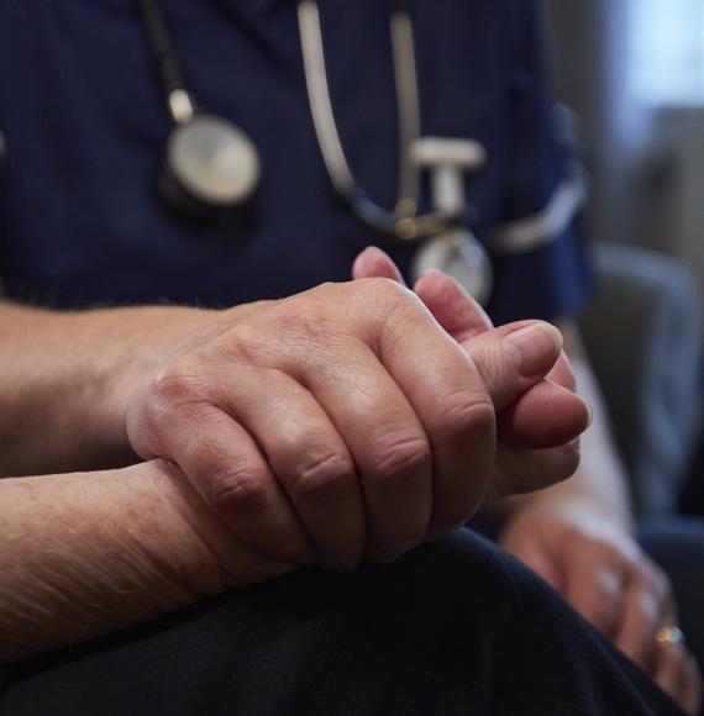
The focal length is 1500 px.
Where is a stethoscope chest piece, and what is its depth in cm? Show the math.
Position in the image: (209, 164)
Opposite edges: (159, 184), (255, 147)
Apparent size = √((255 − 159)² + (184 − 147)²) = 103 px
Actual size ≈ 4.5 cm
Depth = focal length × actual size / apparent size = 1500 × 4.5 / 103 = 65.5 cm
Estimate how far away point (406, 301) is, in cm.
41.5
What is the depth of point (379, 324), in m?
0.410
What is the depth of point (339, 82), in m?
0.716
